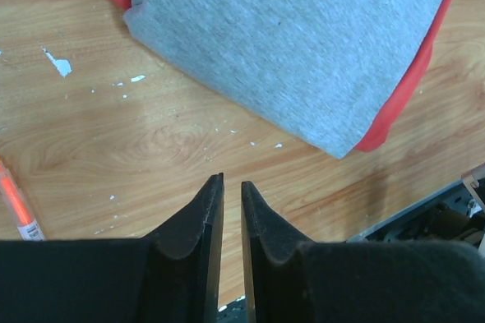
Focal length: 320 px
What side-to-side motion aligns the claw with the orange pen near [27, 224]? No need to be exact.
Left by 11 centimetres.
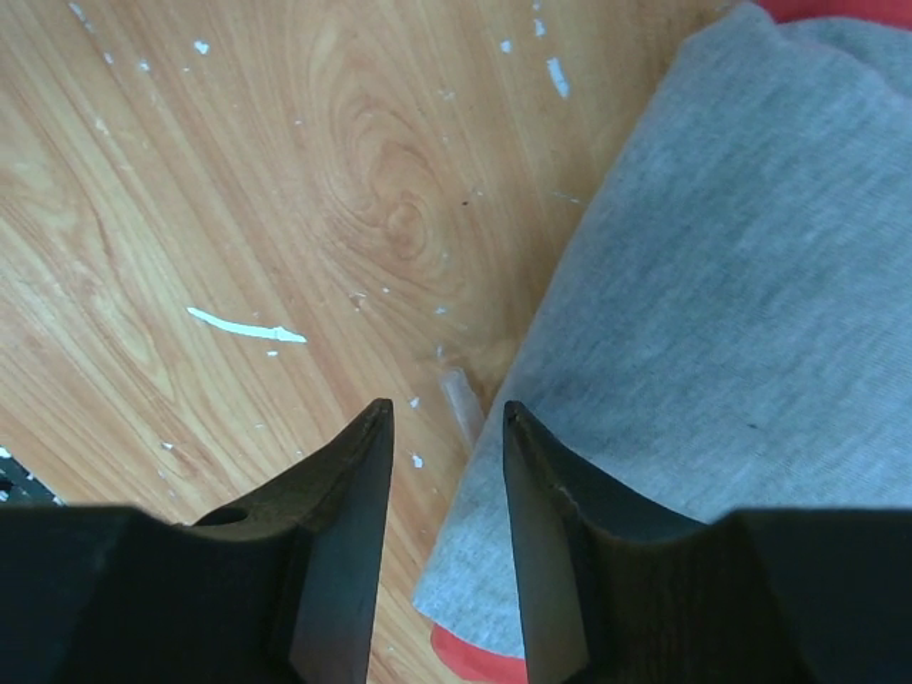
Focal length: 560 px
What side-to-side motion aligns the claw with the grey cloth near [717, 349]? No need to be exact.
Right by 6 centimetres.
